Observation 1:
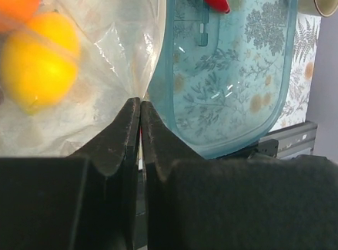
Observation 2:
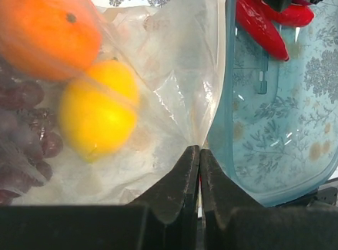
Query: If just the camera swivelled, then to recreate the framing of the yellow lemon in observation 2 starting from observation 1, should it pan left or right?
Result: left
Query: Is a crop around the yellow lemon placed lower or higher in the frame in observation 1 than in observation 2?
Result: higher
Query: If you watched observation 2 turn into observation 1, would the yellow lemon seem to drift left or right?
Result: left
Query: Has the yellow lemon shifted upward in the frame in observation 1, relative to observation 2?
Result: yes
